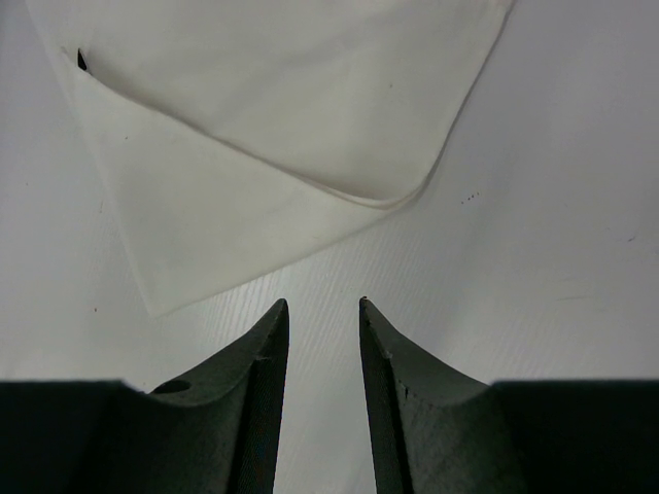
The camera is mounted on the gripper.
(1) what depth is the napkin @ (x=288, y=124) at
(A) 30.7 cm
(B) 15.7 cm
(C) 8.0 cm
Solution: A
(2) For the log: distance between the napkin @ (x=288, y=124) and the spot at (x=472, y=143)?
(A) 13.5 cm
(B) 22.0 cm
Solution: A
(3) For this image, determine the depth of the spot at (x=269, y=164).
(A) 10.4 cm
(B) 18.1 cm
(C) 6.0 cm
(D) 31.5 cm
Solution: D
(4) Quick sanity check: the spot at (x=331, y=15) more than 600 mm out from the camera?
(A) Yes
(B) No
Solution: B
